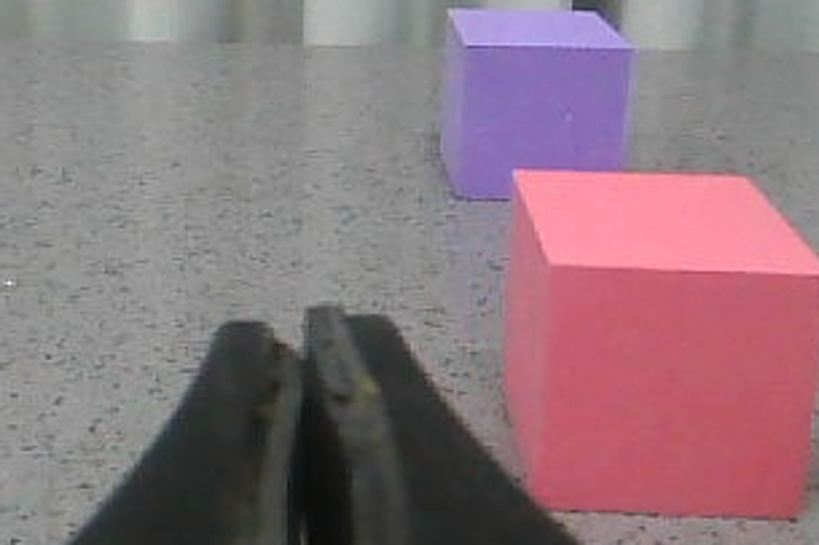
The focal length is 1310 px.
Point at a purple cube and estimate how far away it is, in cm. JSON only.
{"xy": [538, 79], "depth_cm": 47.4}
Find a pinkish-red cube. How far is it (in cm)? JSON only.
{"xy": [661, 293], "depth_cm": 28.2}
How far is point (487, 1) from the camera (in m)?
0.722
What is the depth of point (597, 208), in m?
0.312
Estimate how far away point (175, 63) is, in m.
0.669
